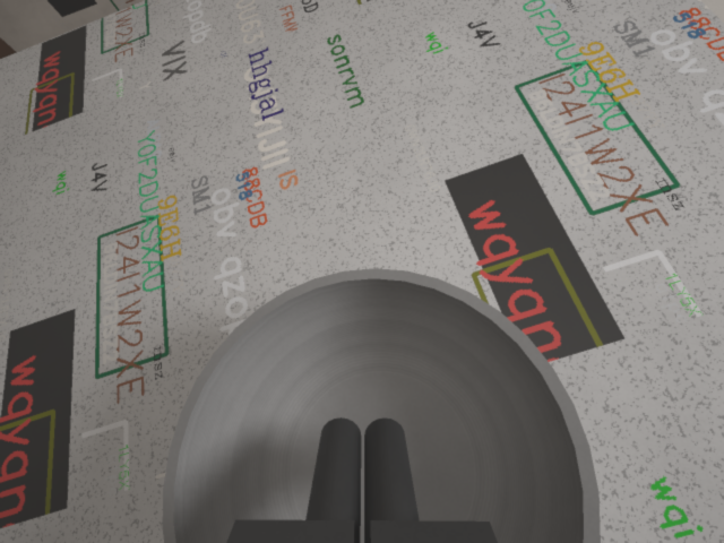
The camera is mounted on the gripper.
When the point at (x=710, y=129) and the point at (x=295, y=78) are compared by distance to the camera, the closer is the point at (x=710, y=129).
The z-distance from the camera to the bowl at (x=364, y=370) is 13.2 cm.
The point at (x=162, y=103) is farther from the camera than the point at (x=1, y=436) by 5.3 cm.
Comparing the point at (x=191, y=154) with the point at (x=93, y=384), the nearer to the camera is the point at (x=93, y=384).
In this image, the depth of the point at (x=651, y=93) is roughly 15.4 cm.
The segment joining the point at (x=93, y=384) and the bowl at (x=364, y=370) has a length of 10.3 cm.
